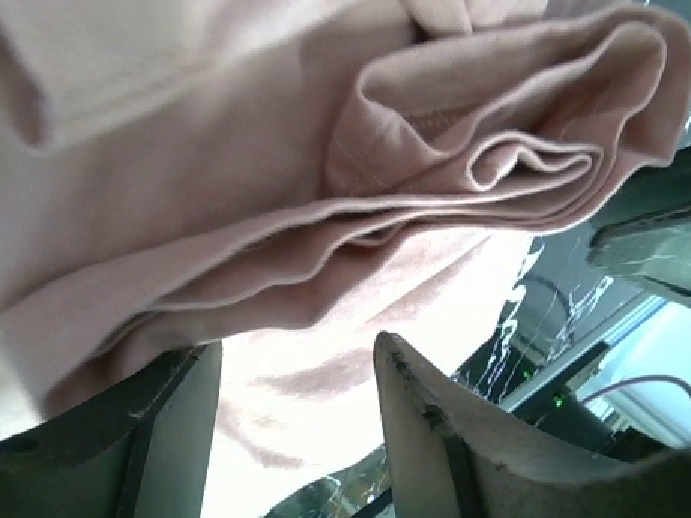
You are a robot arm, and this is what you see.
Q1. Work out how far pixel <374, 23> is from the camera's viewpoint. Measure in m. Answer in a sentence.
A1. Pixel <374, 23> sits about 0.130 metres away.

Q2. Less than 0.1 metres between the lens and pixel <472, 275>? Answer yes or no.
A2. No

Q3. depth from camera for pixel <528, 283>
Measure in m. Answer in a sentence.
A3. The depth is 0.353 metres.

